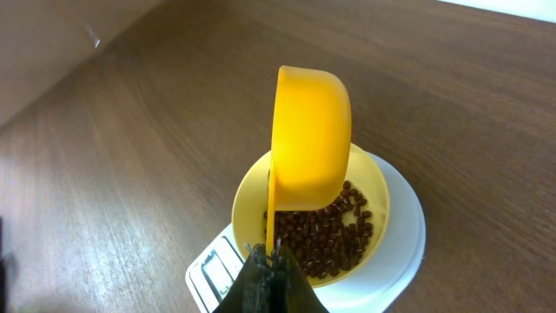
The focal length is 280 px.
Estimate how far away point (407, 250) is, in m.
0.21
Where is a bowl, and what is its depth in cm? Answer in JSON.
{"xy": [363, 174], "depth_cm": 22.6}
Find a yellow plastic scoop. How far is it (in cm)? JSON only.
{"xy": [311, 126], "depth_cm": 10.8}
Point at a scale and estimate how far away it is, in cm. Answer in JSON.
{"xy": [366, 292], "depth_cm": 20.6}
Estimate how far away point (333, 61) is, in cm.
41.1
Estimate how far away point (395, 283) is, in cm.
20.8
